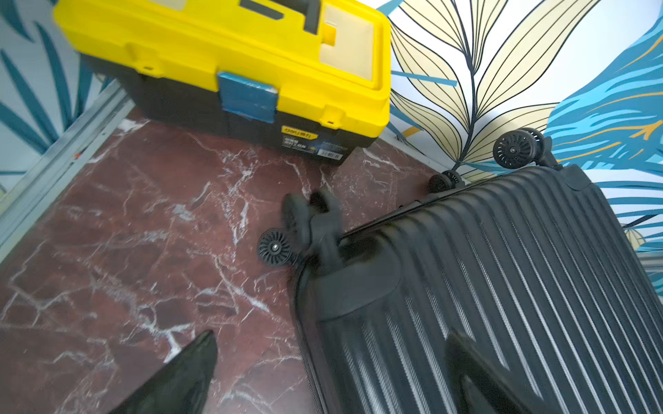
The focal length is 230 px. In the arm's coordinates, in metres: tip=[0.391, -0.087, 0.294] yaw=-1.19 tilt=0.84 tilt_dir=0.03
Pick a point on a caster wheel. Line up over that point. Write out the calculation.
Caster wheel: at (275, 249)
Where the gripper would land: (264, 300)
Offset right in the image: about 0.010 m
Offset up in the image: about 0.071 m
Image right, in the arm's axes = (cos(yaw), sin(yaw)) = (cos(-1.19), sin(-1.19)) = (0.372, -0.928)
Image up, in the arm's axes = (-sin(yaw), cos(yaw)) = (0.928, 0.372)
Move = offset right * image right + offset up * image up = 0.010 * (0.372, -0.928) + 0.071 * (0.928, 0.372) = (0.070, 0.017) m
Goal = tip + move = (0.391, -0.087) + (0.070, 0.017) = (0.461, -0.070) m
Length of the move = sqrt(0.070^2 + 0.017^2) = 0.072 m
Already lined up (within 0.02 m)? 0.072 >= 0.02, so no
